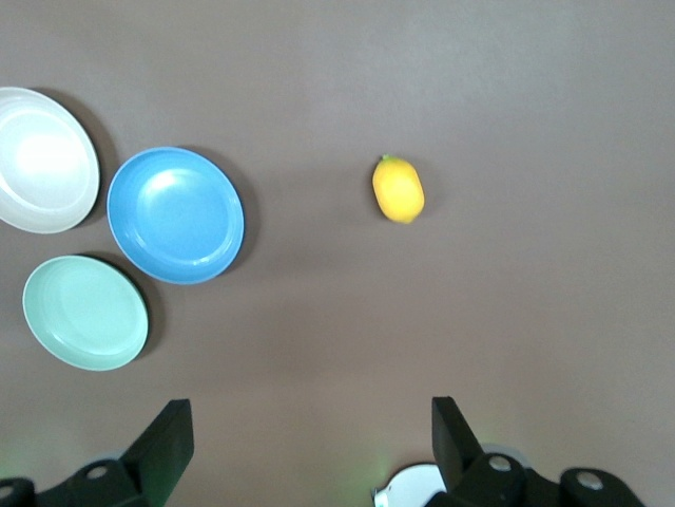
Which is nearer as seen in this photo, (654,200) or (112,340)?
(654,200)

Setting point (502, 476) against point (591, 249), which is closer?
point (502, 476)

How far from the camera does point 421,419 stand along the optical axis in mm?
667

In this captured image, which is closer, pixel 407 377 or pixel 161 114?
pixel 161 114

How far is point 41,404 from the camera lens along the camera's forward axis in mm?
715

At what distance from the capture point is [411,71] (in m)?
0.519

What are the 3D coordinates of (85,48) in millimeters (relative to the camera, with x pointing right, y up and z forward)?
(-338, 276, 538)

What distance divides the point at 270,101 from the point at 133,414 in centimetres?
57.8

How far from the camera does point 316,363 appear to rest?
0.651 meters

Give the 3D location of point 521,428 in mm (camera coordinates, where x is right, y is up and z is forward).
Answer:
(297, -284, 664)

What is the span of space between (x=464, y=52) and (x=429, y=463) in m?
0.637

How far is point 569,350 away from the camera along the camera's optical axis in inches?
24.36

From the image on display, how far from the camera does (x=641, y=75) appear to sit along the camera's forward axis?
0.501 metres

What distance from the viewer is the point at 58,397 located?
0.709 metres

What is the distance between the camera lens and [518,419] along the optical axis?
65.9 cm

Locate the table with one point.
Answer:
[312, 428]

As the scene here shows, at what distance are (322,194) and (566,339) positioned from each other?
0.427 meters

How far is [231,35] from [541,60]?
39.3cm
